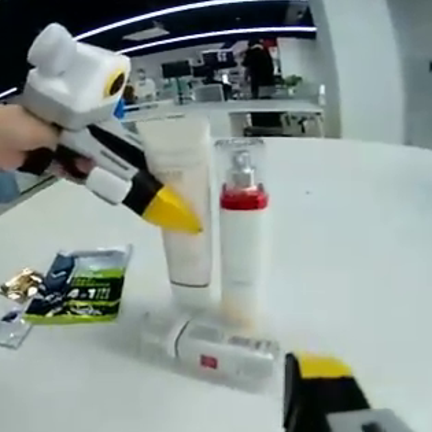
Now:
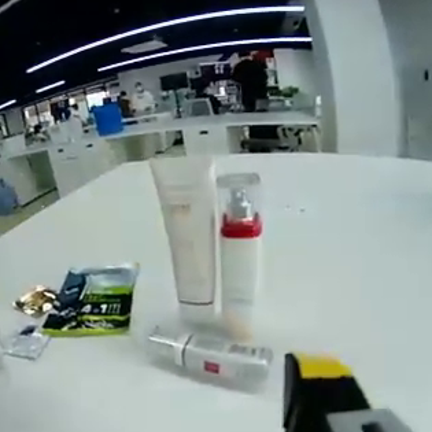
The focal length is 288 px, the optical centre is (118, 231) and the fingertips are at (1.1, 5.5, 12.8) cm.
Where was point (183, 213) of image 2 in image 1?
[174, 181]
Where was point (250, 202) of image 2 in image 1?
[253, 168]
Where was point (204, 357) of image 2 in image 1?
[200, 350]
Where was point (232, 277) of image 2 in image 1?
[232, 256]
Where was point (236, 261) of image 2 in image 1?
[237, 237]
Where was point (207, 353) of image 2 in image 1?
[204, 345]
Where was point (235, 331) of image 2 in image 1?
[232, 317]
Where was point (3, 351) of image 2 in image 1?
out of view
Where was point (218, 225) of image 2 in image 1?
[216, 195]
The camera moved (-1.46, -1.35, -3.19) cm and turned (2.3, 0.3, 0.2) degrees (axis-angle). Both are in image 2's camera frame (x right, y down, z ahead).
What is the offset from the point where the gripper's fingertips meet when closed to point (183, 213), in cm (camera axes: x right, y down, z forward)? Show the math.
In image 1: (174, 181)
Lens distortion: small
Corrected for the turn = (174, 181) rotated by (-2.3, -0.3, -0.2) degrees = (172, 193)
Disparity in y = 193 - 213 = -20 px
Pixels from centre = 193 - 231 = -38 px
Depth = (focal length * move down - pixels from centre * move ahead) / disparity = (288 * (-1.35) - (-38) * (-3.19)) / (-20) = (-388.8 - 121.22) / (-20) = -510.02 / (-20) = 25.5 cm
Right of the camera = (x - centre x) * depth / focal length = (183 - 118) * 25.5 / 288 = 5.8 cm
Down from the camera = (y - centre y) * depth / focal length = (213 - 231) * 25.5 / 288 = -1.6 cm
From the fingertips = (right, down, depth) - fingertips = (5.8, -1.6, 25.5) - (1.1, 5.5, 12.8) = (4.7, -7.1, 12.7) cm
Between the fingers? no
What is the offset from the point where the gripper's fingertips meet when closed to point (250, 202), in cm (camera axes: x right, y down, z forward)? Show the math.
In image 1: (253, 168)
Lens distortion: too large to triangulate
Depth by eye ≈ 22.4 cm
Right of the camera ≈ 11.1 cm
Down from the camera ≈ -2.5 cm
From the fingertips = (right, down, depth) - fingertips = (11.1, -2.5, 22.4) - (1.1, 5.5, 12.8) = (10.0, -8.0, 9.6) cm
Between the fingers? no
